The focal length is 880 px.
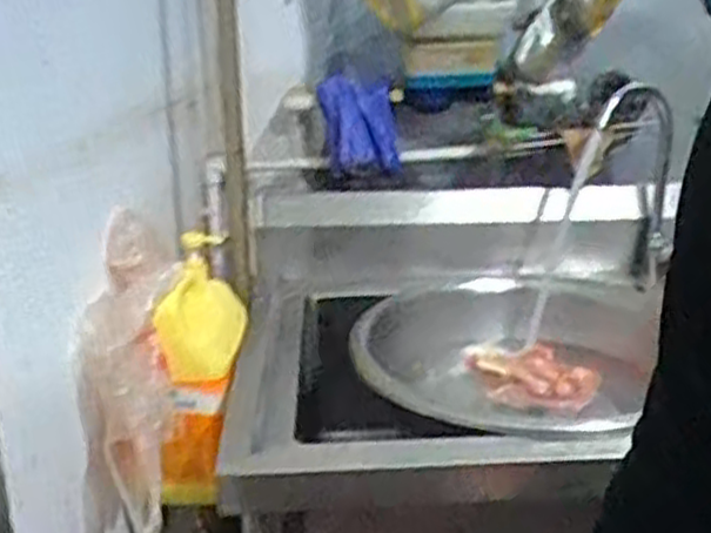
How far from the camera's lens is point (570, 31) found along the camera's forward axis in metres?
1.320

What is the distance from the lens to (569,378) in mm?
1129

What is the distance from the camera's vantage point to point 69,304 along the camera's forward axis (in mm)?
941

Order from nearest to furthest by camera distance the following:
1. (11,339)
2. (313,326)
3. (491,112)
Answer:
1. (11,339)
2. (313,326)
3. (491,112)

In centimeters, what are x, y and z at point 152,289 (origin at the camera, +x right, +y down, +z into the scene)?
(-22.1, 2.5, 96.9)

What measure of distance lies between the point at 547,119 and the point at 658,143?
0.549 ft

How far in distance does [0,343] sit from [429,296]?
604 mm

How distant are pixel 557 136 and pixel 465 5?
9.17 inches

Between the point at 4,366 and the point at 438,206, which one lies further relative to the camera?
the point at 438,206

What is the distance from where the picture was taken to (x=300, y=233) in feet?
4.273

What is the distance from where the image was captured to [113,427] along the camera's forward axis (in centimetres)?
91.0

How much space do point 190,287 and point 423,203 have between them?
0.408 metres

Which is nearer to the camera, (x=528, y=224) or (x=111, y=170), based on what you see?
(x=111, y=170)

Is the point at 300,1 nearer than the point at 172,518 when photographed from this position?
No

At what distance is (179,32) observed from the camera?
1.565 m

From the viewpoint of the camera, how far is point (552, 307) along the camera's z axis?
4.070 ft

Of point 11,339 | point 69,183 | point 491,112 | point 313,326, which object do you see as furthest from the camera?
point 491,112

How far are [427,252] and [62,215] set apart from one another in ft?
1.736

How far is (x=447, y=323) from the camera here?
1244mm

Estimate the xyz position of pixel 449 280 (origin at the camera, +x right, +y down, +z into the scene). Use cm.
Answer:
(13.6, 2.0, 127.3)

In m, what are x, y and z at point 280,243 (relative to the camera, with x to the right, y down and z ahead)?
(-0.110, -0.034, 1.298)

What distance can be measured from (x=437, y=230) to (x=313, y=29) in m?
0.445

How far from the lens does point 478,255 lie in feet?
4.265
